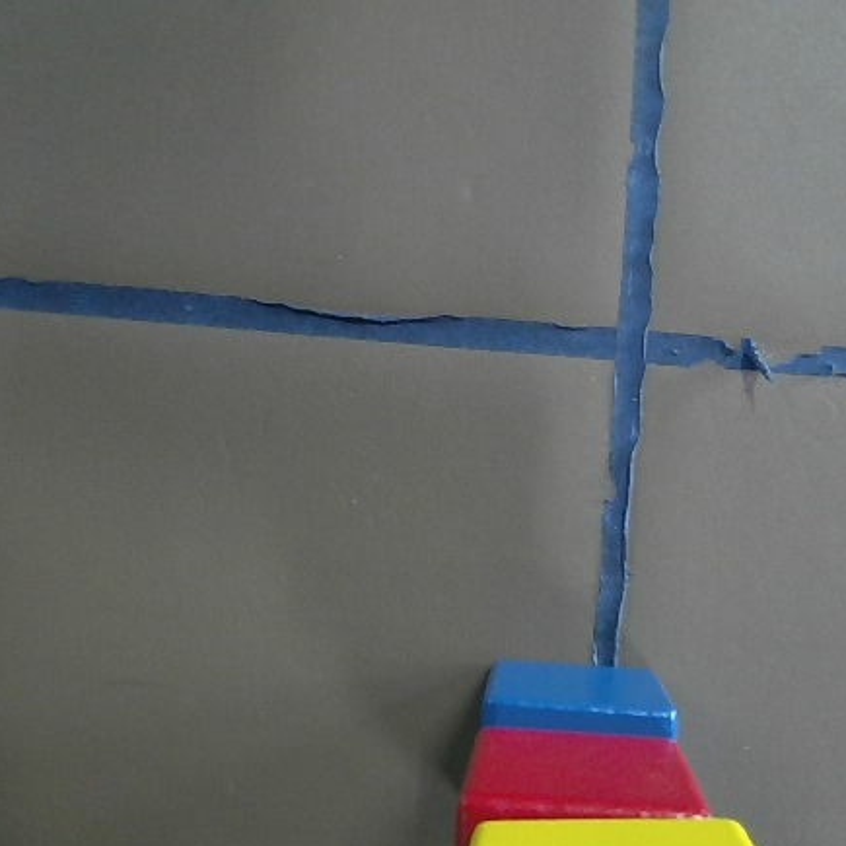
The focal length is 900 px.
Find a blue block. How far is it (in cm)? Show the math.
Position in the image: (533, 695)
Opposite edges: (486, 692), (672, 704)
Size in the image = sqrt((672 - 486)**2 + (704 - 692)**2) = 186 px
Real size ~ 4.9 cm
Distance from the camera = focal length * real size / size in the image = 900 * 4.9 / 186 = 23.7 cm
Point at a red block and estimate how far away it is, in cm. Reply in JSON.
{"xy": [528, 773], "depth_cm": 19.7}
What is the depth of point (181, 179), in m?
0.28
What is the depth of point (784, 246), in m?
0.28
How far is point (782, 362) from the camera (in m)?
0.28
